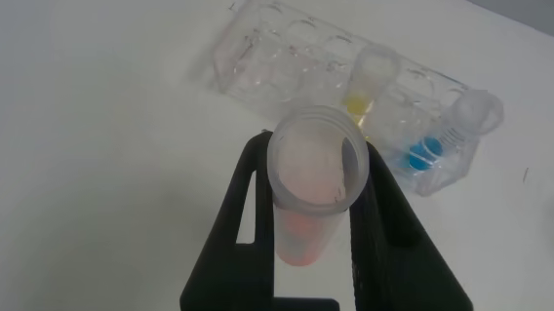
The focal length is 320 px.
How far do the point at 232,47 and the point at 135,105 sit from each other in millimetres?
124

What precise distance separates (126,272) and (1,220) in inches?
5.34

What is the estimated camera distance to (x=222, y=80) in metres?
0.347

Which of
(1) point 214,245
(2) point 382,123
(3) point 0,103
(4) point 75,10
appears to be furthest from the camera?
(4) point 75,10

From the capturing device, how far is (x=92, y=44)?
365 mm

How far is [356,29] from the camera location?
37.0cm

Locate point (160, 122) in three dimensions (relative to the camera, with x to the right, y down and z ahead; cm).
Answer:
(-12.2, -3.5, 33.3)

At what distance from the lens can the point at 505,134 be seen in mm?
328

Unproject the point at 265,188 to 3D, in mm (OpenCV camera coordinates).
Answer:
(-3, 10, 99)

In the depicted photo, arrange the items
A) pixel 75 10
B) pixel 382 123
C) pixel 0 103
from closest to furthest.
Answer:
pixel 382 123 → pixel 0 103 → pixel 75 10

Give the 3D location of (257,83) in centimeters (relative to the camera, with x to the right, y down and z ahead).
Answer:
(-2.1, -7.8, 34.3)

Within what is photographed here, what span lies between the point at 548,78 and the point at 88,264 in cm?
51.8

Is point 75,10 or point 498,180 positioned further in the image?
point 75,10

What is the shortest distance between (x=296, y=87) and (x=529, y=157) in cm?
25.1

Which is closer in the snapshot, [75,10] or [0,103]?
[0,103]

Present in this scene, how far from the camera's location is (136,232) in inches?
11.77

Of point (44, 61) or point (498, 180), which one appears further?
point (44, 61)

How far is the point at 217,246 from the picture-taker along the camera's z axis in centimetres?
8.0

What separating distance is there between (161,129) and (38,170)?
0.128 metres

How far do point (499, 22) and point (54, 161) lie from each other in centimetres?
52.2

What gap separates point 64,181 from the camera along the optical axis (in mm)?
315

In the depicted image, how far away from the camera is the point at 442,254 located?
0.290m

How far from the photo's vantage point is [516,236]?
0.967 ft
